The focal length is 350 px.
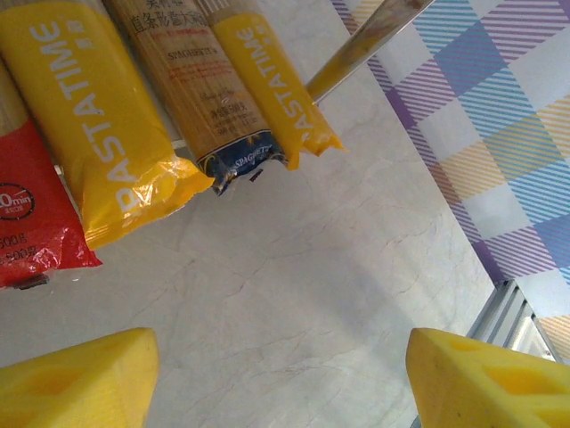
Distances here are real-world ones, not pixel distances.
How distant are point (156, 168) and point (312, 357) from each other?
246 millimetres

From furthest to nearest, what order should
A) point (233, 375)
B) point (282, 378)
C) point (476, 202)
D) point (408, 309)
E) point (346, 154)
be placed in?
point (476, 202)
point (346, 154)
point (408, 309)
point (282, 378)
point (233, 375)

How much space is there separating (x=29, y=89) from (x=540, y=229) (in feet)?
2.401

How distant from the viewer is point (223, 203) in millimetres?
360

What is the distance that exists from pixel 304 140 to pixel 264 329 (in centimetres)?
18.2

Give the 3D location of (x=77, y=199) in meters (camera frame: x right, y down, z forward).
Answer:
(-0.121, -0.010, 0.208)

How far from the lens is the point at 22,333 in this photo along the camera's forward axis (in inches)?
9.24

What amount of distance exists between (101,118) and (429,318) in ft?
1.518

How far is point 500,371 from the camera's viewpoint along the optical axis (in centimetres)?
6.9

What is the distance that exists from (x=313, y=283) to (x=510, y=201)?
1.498 feet

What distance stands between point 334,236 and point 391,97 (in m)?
0.415

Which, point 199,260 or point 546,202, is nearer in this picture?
point 199,260

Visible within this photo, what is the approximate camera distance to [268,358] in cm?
32.8

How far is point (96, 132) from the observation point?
207 millimetres

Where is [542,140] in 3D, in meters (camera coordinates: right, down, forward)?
(0.426, -0.121, 0.561)

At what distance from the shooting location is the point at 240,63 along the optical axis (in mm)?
316

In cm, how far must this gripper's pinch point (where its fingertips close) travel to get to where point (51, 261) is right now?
15.5

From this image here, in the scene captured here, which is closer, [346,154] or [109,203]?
[109,203]

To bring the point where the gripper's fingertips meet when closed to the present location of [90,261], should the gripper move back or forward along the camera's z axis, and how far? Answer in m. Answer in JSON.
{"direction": "forward", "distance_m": 0.112}

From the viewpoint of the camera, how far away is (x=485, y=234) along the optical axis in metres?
0.671

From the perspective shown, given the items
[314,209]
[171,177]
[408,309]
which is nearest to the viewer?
[171,177]

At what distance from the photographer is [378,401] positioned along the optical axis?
381mm

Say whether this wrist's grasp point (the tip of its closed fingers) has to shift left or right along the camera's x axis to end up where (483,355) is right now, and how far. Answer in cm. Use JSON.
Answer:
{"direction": "right", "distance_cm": 4.2}

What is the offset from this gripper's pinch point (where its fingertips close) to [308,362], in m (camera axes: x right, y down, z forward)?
(0.028, 0.113, 0.257)

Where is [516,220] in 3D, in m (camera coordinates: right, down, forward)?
(0.428, 0.010, 0.628)

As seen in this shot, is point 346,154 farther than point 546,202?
No

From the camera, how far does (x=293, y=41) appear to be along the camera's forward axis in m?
0.533
